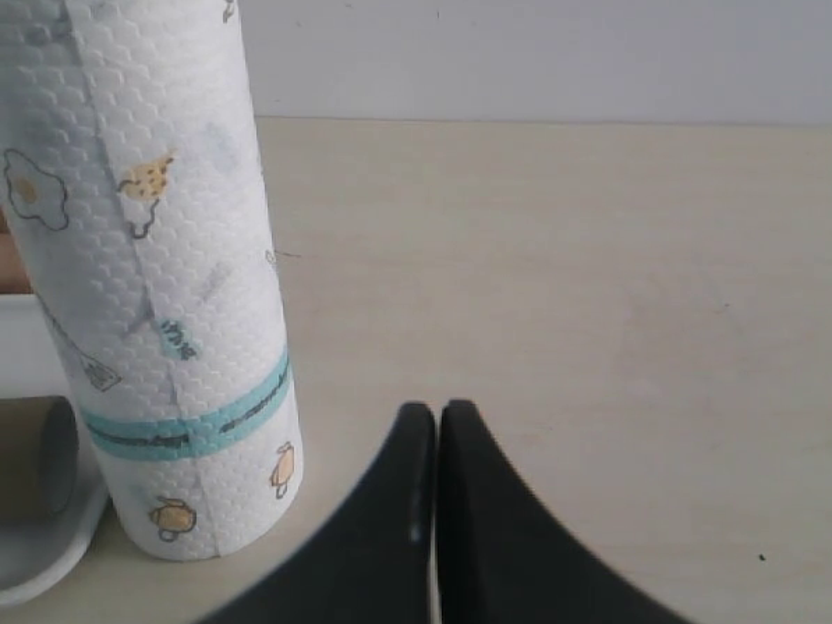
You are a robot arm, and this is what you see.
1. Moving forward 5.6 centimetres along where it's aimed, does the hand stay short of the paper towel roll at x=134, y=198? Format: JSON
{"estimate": true}
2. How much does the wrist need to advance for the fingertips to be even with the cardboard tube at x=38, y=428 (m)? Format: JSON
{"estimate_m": 0.147}
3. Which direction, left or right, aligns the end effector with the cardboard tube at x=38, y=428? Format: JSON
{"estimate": "left"}
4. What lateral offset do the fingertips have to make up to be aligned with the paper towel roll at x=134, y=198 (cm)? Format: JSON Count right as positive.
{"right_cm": -8.8}
